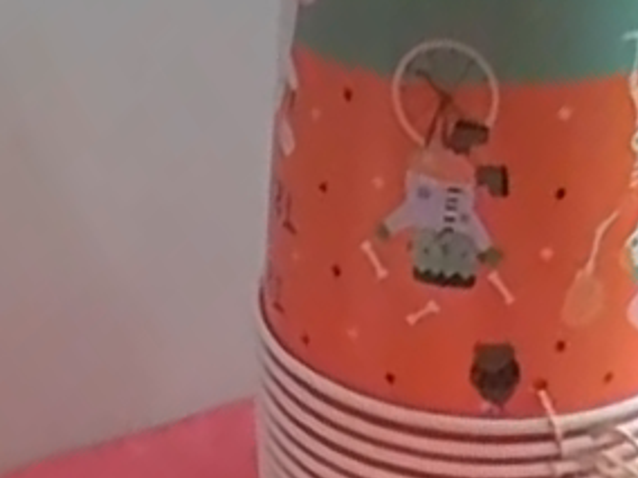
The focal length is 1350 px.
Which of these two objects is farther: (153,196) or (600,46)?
(153,196)

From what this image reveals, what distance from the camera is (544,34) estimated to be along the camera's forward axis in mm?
377

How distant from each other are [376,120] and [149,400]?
10.26 inches

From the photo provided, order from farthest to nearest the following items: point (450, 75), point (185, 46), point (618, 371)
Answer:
point (185, 46), point (618, 371), point (450, 75)

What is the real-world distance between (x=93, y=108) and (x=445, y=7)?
1.585ft

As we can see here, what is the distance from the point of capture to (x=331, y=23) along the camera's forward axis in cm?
39.6

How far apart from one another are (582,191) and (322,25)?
90mm

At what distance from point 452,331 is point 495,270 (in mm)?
24

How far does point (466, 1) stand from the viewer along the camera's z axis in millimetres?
375

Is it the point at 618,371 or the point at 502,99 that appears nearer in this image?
the point at 502,99

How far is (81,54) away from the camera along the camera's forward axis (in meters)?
0.824

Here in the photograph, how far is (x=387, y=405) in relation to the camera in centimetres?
42.1

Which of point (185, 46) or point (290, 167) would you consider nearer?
point (290, 167)

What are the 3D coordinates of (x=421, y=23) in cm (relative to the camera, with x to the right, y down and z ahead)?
(2.9, -6.1, 38.4)

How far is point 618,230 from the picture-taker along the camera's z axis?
0.396 meters

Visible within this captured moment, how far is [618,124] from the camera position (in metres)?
0.388

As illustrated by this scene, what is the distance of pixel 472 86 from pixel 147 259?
47.3 centimetres

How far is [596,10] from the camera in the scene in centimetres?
37.1

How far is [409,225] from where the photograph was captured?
1.300 feet

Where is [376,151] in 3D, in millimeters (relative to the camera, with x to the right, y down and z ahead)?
(17, -26, 393)

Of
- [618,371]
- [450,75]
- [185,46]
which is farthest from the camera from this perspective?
[185,46]

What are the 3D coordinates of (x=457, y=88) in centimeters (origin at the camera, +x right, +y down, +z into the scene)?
(3.9, -4.2, 37.7)
